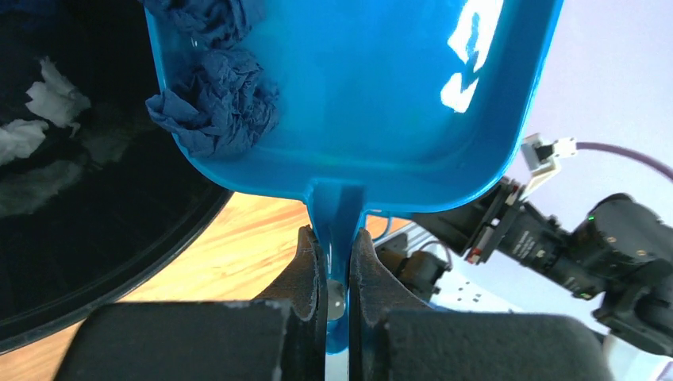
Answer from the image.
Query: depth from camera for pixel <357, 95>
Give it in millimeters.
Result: 122 millimeters
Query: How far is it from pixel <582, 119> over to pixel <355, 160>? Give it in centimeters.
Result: 72 centimeters
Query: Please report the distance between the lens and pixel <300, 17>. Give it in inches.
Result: 4 inches
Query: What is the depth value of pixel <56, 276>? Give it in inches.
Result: 6 inches
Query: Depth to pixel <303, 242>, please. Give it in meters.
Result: 0.12 meters
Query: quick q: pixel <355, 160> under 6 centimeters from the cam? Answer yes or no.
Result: no
